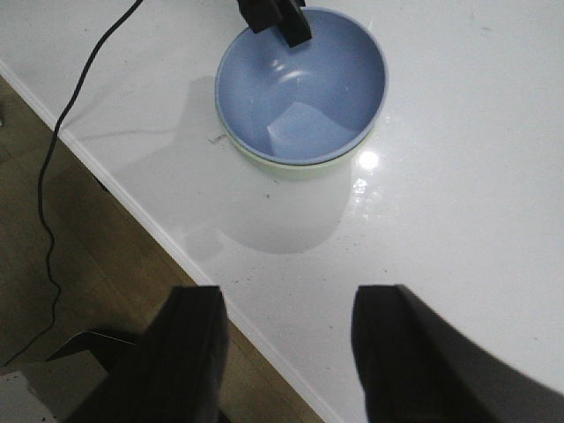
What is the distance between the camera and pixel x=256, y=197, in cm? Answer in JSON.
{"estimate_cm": 38.2}
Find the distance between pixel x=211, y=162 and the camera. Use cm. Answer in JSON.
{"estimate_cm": 39.6}
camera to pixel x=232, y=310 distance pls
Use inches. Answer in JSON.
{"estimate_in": 13.4}
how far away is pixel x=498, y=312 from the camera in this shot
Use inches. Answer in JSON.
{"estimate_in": 13.5}
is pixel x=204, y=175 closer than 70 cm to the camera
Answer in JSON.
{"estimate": true}
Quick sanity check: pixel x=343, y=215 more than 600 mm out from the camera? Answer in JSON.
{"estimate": false}
